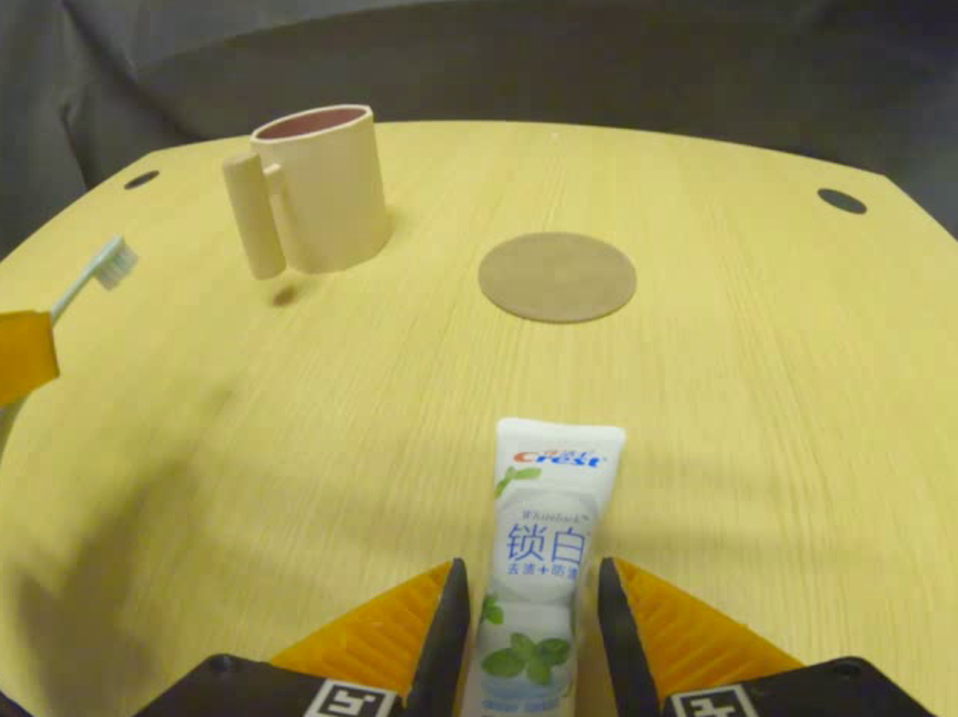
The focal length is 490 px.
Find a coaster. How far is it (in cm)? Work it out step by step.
Pixel: (557, 276)
Edges: (477, 278), (636, 278)
Apparent size = 636 − 477 = 159 px
Real size ≈ 9.2 cm
Depth = focal length × real size / apparent size = 490 × 9.2 / 159 = 28.4 cm
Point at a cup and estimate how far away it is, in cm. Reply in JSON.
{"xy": [321, 189], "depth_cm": 23.2}
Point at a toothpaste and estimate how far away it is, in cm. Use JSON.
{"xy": [543, 572], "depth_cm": 13.4}
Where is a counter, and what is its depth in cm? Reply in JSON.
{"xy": [865, 434], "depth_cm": 19.9}
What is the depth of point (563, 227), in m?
0.32
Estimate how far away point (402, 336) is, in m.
0.24
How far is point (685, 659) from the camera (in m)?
0.09
